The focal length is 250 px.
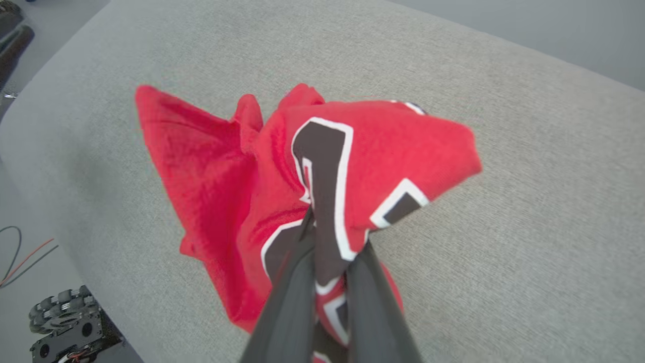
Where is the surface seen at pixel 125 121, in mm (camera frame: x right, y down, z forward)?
(-246, -76, 307)

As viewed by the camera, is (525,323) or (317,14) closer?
(525,323)

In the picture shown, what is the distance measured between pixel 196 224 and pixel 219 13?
0.341m

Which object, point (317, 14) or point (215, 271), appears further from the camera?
point (317, 14)

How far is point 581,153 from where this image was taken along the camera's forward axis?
0.211 metres

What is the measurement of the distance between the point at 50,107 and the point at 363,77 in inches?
18.43

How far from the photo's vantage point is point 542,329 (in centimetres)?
17.0

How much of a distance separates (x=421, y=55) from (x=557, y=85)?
0.460 ft

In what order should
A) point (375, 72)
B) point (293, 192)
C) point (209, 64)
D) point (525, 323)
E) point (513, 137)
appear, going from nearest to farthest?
1. point (293, 192)
2. point (525, 323)
3. point (513, 137)
4. point (375, 72)
5. point (209, 64)

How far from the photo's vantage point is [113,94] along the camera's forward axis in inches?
12.97

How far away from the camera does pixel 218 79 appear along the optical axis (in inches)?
11.66

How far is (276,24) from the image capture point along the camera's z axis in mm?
317

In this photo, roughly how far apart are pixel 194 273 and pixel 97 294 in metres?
0.133

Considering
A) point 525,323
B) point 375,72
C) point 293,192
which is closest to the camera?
point 293,192

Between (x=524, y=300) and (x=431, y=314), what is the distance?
0.227 ft

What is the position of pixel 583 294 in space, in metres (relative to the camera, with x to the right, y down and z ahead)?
(0.196, 0.084, 0.173)

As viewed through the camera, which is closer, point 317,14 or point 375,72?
point 375,72

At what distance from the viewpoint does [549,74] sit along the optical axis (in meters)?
0.250

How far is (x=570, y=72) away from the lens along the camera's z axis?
0.250 m

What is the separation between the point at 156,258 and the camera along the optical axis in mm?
247

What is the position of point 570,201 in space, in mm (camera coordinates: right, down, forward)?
(208, 17, 197)

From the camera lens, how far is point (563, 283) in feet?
0.582

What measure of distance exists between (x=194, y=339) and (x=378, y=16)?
40.9 cm
